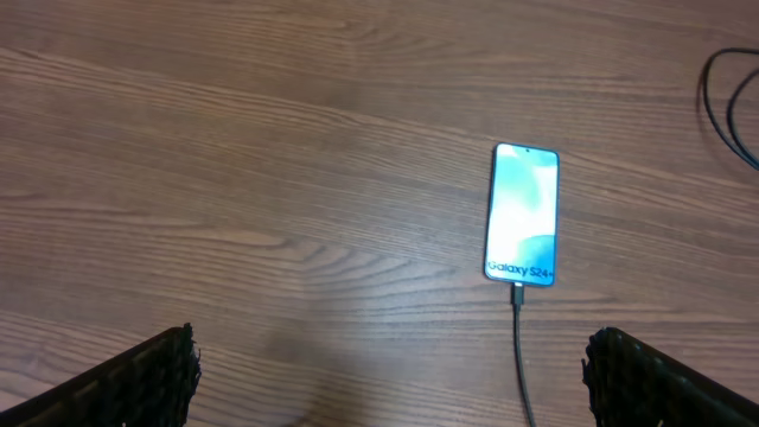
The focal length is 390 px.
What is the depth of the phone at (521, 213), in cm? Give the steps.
Real span ≈ 15.7 cm
Endpoints: (519, 282), (525, 145)
Span in pixels = √((525 − 519)² + (282 − 145)²) = 137 px
Distance = focal length × real span ÷ span in pixels = 390 × 15.7 ÷ 137 = 44.7 cm
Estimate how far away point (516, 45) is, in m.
0.49
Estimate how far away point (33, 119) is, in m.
0.43
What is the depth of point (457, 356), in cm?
39.5
